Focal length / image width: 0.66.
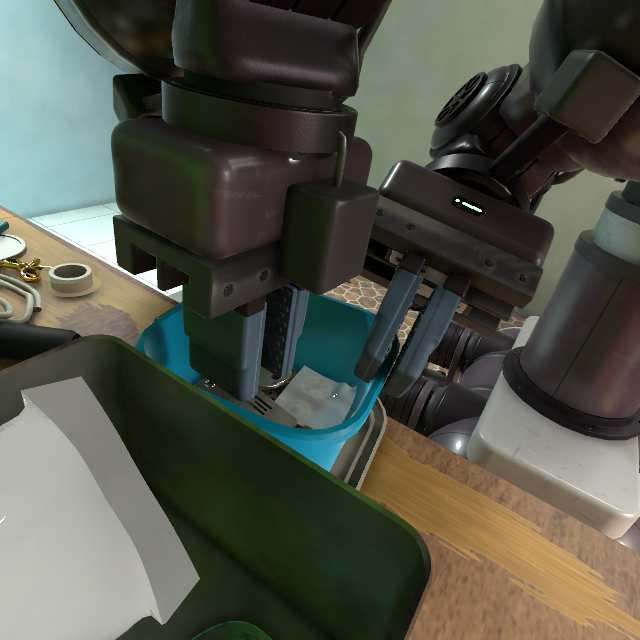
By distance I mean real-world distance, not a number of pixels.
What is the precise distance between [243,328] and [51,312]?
23.0cm

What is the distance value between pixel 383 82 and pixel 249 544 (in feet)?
7.71

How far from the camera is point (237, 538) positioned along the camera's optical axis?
0.606 ft

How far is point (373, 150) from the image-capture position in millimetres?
2288

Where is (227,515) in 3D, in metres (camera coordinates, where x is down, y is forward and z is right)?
(0.082, 0.182, -0.039)

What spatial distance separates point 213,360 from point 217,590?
3.79 inches

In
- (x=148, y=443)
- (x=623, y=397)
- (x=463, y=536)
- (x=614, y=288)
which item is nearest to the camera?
(x=148, y=443)

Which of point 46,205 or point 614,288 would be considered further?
point 46,205

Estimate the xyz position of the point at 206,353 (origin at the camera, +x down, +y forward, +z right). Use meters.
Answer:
(0.016, 0.202, -0.053)

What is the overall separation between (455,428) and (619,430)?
20.5 centimetres

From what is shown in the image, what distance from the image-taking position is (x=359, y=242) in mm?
162

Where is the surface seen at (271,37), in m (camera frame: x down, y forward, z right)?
(-0.086, 0.131, -0.015)

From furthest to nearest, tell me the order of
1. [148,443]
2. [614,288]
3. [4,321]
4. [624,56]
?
[614,288]
[4,321]
[148,443]
[624,56]

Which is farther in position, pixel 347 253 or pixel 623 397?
pixel 623 397

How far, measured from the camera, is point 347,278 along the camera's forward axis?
6.57 inches

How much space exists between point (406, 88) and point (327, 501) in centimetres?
230.9

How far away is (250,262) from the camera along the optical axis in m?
0.15

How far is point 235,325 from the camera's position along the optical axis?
0.585ft

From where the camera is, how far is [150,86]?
0.707 ft

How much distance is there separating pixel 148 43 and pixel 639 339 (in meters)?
0.56

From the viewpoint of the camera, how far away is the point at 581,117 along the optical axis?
15.9 cm

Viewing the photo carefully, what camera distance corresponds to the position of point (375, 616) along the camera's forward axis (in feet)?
0.49

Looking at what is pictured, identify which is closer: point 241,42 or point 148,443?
point 241,42
